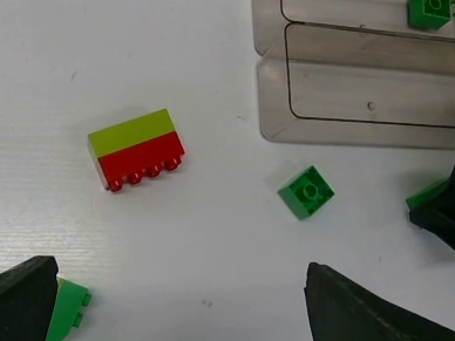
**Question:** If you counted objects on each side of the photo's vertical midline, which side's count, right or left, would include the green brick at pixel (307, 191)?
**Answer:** right

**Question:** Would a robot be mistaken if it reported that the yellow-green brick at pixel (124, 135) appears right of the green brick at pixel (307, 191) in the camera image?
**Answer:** yes

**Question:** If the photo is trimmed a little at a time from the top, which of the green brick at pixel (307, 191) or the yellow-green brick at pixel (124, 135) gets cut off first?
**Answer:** the yellow-green brick

